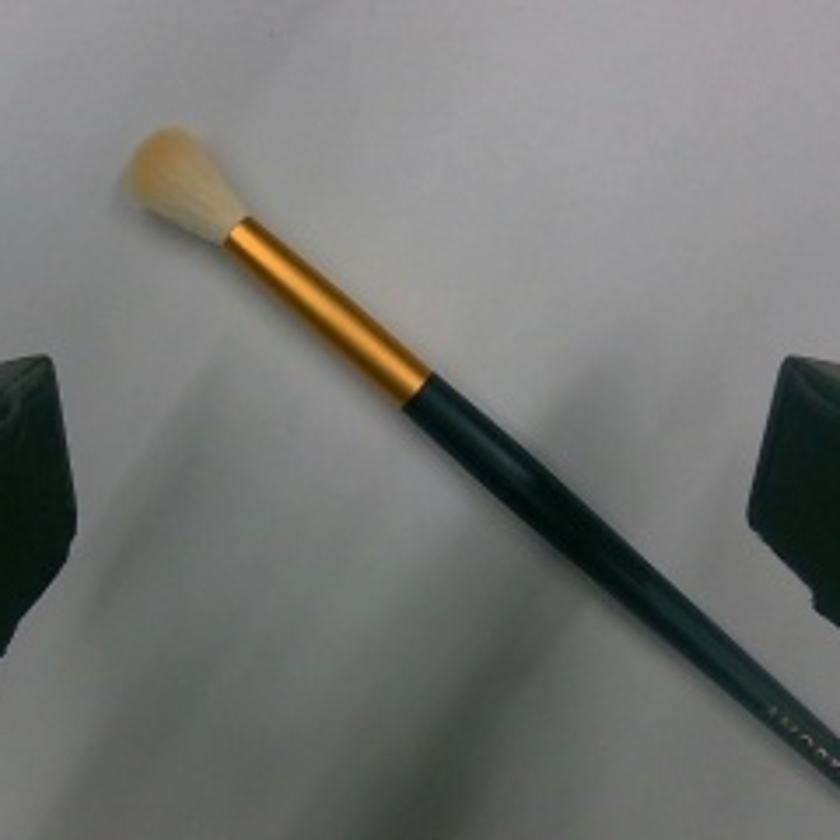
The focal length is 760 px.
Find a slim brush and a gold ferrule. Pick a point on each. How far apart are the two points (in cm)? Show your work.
Slim brush: at (176, 183), depth ≈ 11.0 cm
Gold ferrule: at (330, 313), depth ≈ 11.3 cm
Offset in the image plane ≈ 2.9 cm
Depth offset = 11.3 - 11.0 = 0.3 cm
Distance = √(offset in the image plane² + depth offset²) = √(2.9² + 0.3²) = 2.9 cm
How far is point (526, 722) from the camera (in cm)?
11.9
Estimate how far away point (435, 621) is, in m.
0.118
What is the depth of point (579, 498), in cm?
11.8
